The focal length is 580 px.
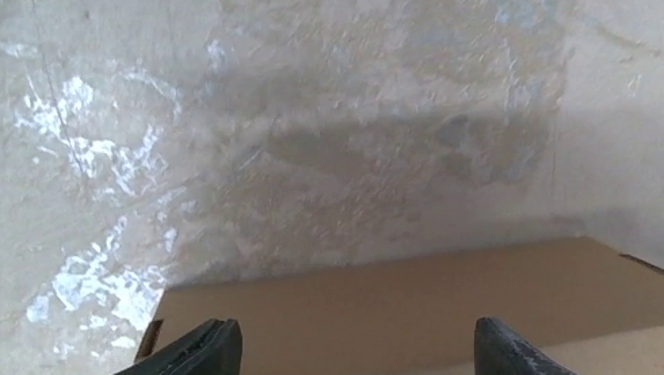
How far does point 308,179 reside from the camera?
0.23m

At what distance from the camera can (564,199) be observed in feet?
0.82

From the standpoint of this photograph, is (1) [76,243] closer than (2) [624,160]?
Yes

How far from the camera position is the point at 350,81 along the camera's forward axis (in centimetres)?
22.3

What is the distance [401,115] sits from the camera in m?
0.23

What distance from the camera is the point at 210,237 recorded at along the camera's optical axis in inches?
8.96

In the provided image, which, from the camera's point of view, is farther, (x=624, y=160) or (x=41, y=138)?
(x=624, y=160)

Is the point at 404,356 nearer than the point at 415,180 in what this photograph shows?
Yes

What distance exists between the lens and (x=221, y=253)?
0.23m

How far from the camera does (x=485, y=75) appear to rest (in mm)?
231

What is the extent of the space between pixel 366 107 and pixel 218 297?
9.1 centimetres

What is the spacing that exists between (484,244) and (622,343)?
95 mm

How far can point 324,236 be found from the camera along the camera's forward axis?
0.23 metres

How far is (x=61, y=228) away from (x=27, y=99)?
4.6cm

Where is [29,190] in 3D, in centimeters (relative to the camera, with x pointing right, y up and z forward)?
(-10.5, -0.1, 21.4)

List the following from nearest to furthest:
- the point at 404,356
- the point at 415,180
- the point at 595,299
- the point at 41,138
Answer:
the point at 404,356 < the point at 595,299 < the point at 41,138 < the point at 415,180

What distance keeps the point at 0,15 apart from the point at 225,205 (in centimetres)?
9.4

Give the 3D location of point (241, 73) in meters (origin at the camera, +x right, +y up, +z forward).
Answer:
(-0.032, 0.040, 0.216)

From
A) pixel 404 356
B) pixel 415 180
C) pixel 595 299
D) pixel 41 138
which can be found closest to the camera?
pixel 404 356

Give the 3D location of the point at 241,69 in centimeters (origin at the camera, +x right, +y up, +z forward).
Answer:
(-3.2, 4.2, 21.6)

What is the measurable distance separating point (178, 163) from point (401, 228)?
91 millimetres

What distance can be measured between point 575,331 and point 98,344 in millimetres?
176

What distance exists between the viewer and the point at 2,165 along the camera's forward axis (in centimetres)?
21.0
